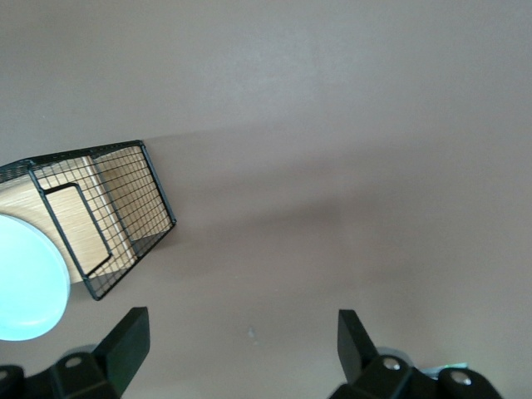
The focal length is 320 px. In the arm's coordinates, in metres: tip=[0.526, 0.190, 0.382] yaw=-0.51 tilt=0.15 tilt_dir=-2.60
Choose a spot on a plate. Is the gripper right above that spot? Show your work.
Plate: pixel (34, 272)
Spot straight below the gripper: (276, 180)
Error right in the picture ≈ -0.315 m
Error up in the picture ≈ -0.094 m
Picture right, in the arm's axes = (cos(yaw), sin(yaw)) = (cos(-0.51), sin(-0.51)) = (0.873, -0.488)
Picture up, in the arm's axes = (-sin(yaw), cos(yaw)) = (0.488, 0.873)
Move = error right × picture right + error up × picture up = -0.315 × (0.873, -0.488) + (-0.094) × (0.488, 0.873) = (-0.321, 0.072) m
New position = tip + move = (0.526, 0.190) + (-0.321, 0.072) = (0.205, 0.262) m
Distance to move = √((-0.321)² + 0.072²) = 0.329 m
Lined up (within 0.02 m)? 0.329 ≥ 0.02, so no
